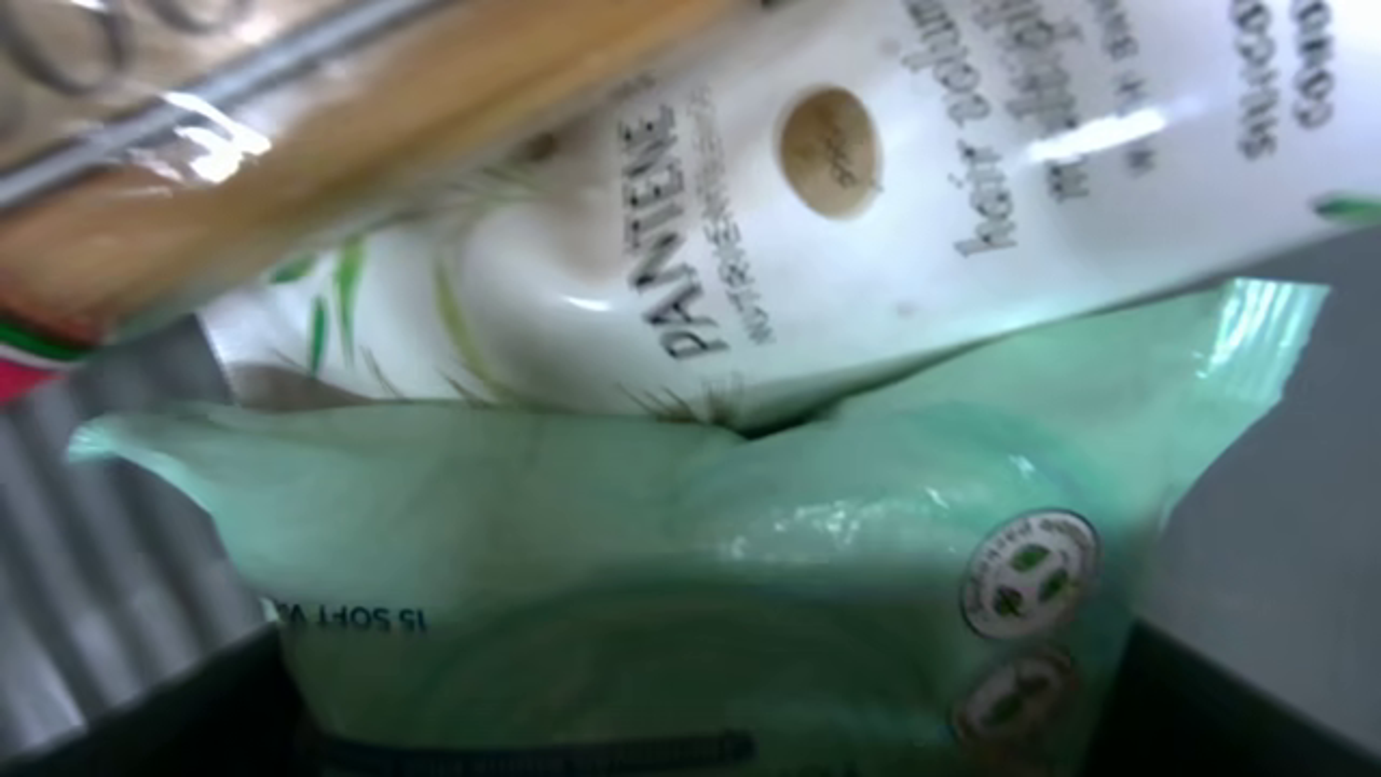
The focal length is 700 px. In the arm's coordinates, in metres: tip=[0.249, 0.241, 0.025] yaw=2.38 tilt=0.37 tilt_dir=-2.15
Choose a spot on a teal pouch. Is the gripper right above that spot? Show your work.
Teal pouch: pixel (583, 594)
Where the gripper would land: (685, 638)
Gap right in the image ≈ -0.008 m
Gap up in the image ≈ 0.016 m
Image right, in the arm's axes = (cos(yaw), sin(yaw)) = (cos(2.38), sin(2.38)) = (-0.724, 0.690)
Image up, in the arm's axes = (-sin(yaw), cos(yaw)) = (-0.690, -0.724)
Move = gap right × image right + gap up × image up = -0.008 × (-0.724, 0.690) + 0.016 × (-0.690, -0.724) = (-0.005, -0.017) m
Target = tip + move = (0.249, 0.241) + (-0.005, -0.017) = (0.244, 0.224) m
Length of the move = √((-0.005)² + (-0.017)²) = 0.018 m
Lined up (within 0.02 m)? 0.018 < 0.02, so yes
